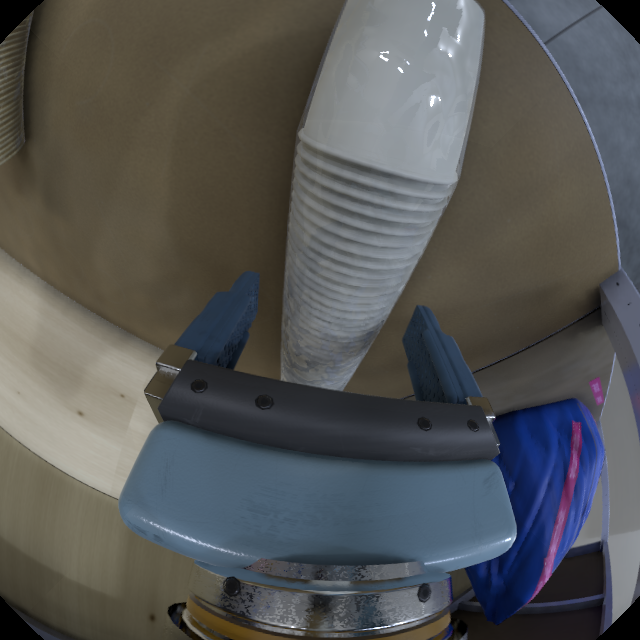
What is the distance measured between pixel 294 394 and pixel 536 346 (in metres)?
0.322

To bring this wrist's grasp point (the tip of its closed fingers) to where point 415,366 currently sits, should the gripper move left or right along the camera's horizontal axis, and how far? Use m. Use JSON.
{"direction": "right", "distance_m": 0.043}

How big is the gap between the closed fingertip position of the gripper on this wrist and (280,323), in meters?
0.118

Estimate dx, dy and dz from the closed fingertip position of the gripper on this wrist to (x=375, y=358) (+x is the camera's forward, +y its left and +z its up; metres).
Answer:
(0.139, -0.056, -0.053)

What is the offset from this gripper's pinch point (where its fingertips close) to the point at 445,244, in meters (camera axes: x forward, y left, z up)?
(0.005, -0.078, 0.046)

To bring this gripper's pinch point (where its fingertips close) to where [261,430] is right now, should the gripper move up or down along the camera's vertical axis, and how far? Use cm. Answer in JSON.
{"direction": "down", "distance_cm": 3.2}

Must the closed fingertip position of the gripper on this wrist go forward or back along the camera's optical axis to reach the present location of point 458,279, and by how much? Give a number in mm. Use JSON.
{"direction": "forward", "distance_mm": 28}

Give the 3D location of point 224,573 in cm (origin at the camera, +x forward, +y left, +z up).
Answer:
(2.6, 1.6, -4.4)

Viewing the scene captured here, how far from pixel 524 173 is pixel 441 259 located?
8.9 cm

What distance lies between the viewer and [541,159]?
0.090m

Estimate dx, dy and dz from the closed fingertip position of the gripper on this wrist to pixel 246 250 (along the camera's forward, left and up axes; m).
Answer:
(0.034, 0.067, 0.047)

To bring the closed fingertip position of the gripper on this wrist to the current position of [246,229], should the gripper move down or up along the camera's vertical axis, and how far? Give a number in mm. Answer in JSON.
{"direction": "up", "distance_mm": 58}

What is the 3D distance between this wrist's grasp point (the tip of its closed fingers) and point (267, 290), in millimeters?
91

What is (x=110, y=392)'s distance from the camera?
28.9cm

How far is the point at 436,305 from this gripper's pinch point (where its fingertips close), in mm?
108

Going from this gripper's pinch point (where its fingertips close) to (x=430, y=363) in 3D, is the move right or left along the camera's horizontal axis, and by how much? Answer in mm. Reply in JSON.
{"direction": "right", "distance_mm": 45}

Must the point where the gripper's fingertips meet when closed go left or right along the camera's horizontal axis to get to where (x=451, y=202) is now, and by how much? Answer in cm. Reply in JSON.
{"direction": "right", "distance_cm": 7.2}

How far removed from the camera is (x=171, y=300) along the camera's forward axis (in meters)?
0.252

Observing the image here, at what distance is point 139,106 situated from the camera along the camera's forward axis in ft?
0.299

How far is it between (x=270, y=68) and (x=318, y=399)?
152 millimetres
